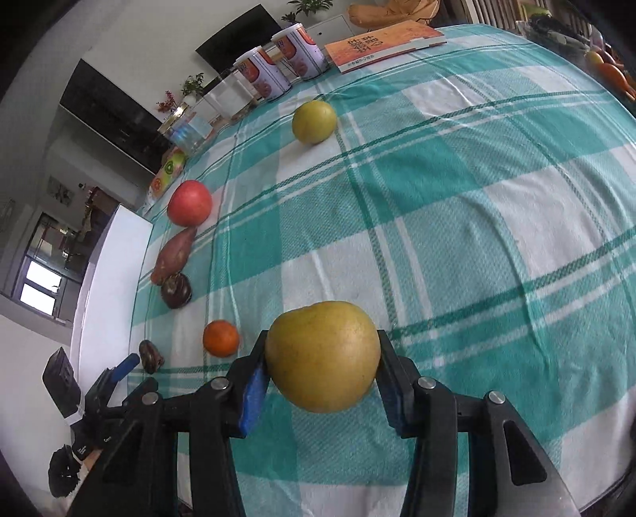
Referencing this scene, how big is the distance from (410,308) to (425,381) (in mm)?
70

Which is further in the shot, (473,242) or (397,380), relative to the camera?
(473,242)

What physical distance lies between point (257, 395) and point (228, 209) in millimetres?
257

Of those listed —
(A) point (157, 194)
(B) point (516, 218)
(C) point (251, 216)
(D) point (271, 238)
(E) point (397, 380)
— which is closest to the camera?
(E) point (397, 380)

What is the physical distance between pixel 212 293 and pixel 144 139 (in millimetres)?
3484

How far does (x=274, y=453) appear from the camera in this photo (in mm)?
141

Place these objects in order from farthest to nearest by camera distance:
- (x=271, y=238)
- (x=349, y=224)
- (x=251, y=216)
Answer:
(x=251, y=216) → (x=271, y=238) → (x=349, y=224)

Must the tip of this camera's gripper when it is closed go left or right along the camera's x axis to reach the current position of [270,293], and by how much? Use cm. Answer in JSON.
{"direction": "left", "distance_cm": 4.4}

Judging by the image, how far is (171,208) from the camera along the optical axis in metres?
0.277

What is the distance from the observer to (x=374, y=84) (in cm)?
25.5

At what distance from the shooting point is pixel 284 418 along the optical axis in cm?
15.0

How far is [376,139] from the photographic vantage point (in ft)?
0.686

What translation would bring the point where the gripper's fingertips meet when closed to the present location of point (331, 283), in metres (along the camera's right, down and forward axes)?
(0.006, -0.030, 0.045)

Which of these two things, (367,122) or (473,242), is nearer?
(473,242)

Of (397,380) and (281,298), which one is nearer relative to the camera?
(397,380)

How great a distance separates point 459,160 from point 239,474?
0.314 meters

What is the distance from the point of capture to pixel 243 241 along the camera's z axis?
0.244 metres

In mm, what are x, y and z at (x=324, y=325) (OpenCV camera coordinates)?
(1, 18, 84)

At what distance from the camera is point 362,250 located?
17.2 cm

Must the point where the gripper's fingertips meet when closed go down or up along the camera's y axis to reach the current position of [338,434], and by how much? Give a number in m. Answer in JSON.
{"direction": "down", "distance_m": 0.064}

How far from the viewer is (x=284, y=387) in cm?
8.7

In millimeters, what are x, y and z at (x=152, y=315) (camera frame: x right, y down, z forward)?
(-256, 63, 301)

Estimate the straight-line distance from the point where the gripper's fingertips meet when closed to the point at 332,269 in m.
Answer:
0.063

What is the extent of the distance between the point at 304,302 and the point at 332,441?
0.329ft

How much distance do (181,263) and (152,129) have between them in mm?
3292

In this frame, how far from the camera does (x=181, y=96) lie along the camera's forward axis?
1981mm

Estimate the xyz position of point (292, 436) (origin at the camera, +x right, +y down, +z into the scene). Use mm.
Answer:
(-20, 112, 141)
